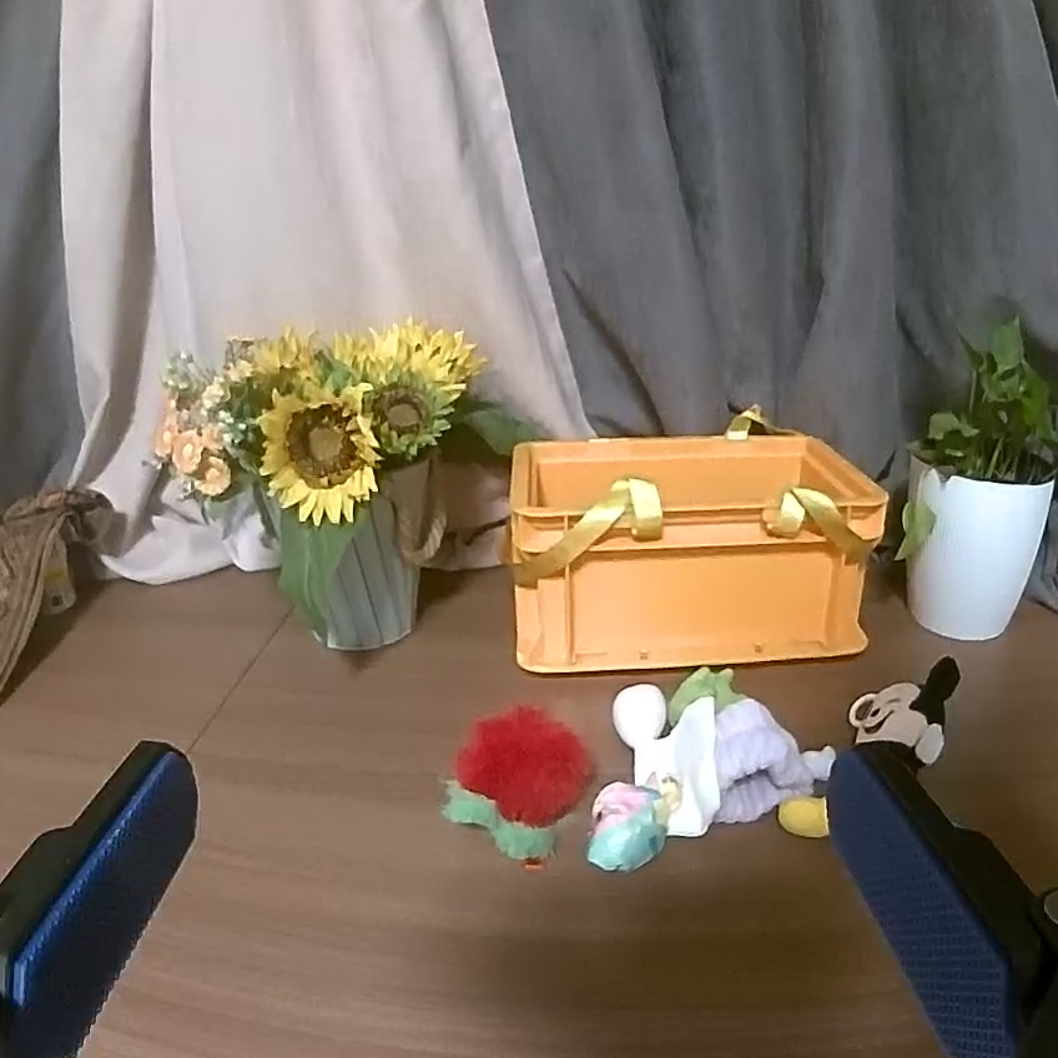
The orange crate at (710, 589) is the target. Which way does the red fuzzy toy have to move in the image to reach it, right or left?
right
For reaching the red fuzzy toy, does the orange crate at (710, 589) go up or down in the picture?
down
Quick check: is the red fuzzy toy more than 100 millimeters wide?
No
